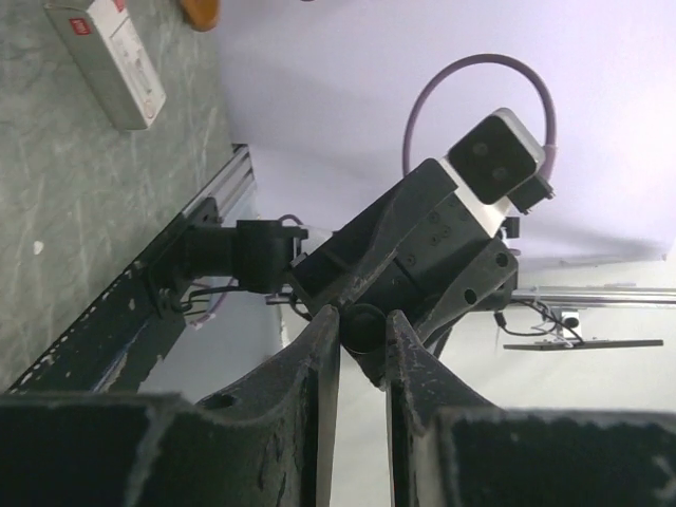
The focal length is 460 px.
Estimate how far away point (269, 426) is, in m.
0.04
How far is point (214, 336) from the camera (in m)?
0.66
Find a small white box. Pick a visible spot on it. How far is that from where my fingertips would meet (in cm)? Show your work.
Where the fingertips would meet: pixel (364, 310), depth ≈ 14.9 cm
Small white box: pixel (93, 25), depth ≈ 35.8 cm
Forward = object depth - fingertip depth = 35.8 - 14.9 = 20.9 cm
Right of the fingertips ≈ -22.4 cm
Down from the fingertips ≈ -20.0 cm
Total distance = √(forward² + right² + down²) = √(20.9² + (-22.4)² + (-20.0)²) = 36.6 cm
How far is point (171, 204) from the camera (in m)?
0.54
